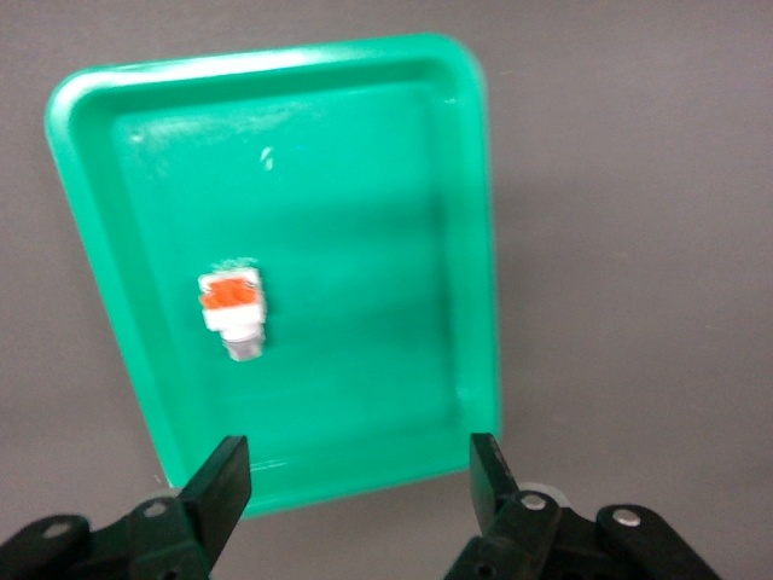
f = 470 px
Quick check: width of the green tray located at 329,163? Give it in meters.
~0.261 m
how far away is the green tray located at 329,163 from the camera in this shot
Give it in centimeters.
~32.3 cm
